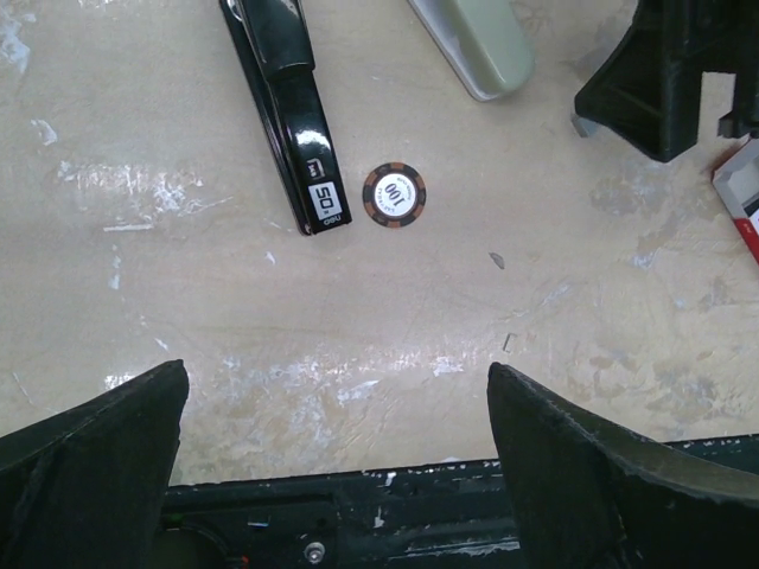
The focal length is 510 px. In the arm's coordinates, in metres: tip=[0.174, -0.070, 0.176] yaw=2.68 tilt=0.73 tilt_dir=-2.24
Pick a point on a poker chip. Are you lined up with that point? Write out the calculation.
Poker chip: pixel (393, 184)
Spot straight below the gripper: (297, 293)
Error right in the image ≈ 0.058 m
Error up in the image ≈ 0.067 m
Image right, in the arm's axes = (cos(yaw), sin(yaw)) = (cos(2.68), sin(2.68)) = (-0.895, 0.445)
Image up, in the arm's axes = (-sin(yaw), cos(yaw)) = (-0.445, -0.895)
Move = error right · image right + error up · image up = 0.058 · (-0.895, 0.445) + 0.067 · (-0.445, -0.895) = (-0.082, -0.034) m
Target = tip + move = (0.174, -0.070) + (-0.082, -0.034) = (0.092, -0.104) m
Distance to move = √((-0.082)² + (-0.034)²) = 0.089 m
Lined up (within 0.02 m)? 0.089 ≥ 0.02, so no
